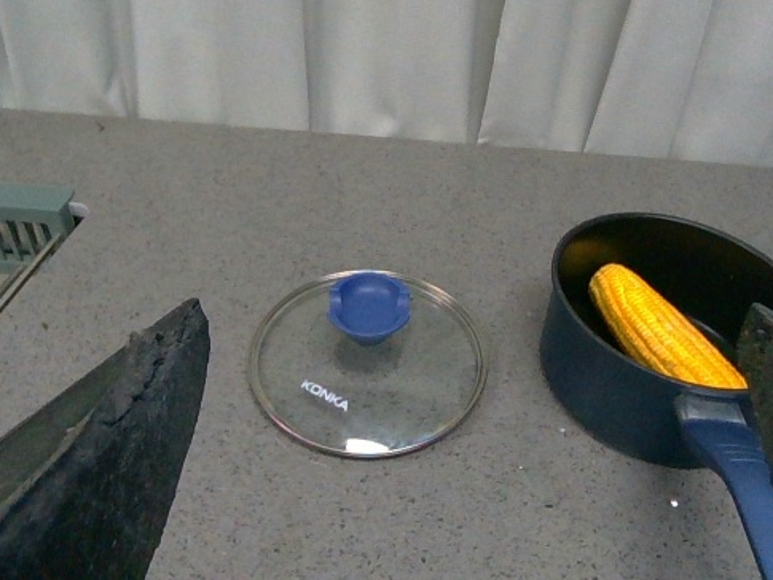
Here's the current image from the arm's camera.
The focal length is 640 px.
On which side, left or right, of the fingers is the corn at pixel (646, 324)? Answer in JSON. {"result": "right"}
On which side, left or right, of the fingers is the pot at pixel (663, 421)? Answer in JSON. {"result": "right"}
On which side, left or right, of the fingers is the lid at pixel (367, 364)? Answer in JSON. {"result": "left"}
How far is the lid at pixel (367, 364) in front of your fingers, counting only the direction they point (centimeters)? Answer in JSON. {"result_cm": 25.9}
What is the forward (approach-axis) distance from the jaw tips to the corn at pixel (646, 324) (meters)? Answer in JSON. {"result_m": 0.248}
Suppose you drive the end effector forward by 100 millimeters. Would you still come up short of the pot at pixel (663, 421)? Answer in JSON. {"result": true}
